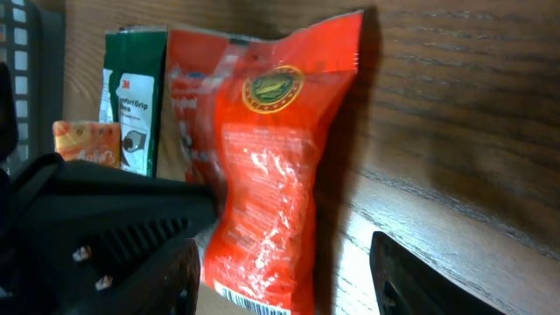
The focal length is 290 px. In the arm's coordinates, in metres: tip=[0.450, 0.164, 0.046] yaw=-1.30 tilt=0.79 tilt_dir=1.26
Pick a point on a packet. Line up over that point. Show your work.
Packet: at (135, 53)
Going straight down, the gripper lands at: (352, 226)
Gap right in the image ≈ -0.218 m
Gap up in the image ≈ 0.127 m
Image right, in the arm's axes = (cos(yaw), sin(yaw)) = (cos(-1.30), sin(-1.30)) = (0.267, -0.964)
Image up, in the arm's axes = (-sin(yaw), cos(yaw)) = (0.964, 0.267)
Move = gap right · image right + gap up · image up = -0.218 · (0.267, -0.964) + 0.127 · (0.964, 0.267) = (0.064, 0.244) m
Target = tip + move = (0.450, 0.164) + (0.064, 0.244) = (0.514, 0.408) m
Length of the move = √(0.064² + 0.244²) = 0.252 m
Lined up before moving (within 0.02 m)? 0.252 ≥ 0.02, so no
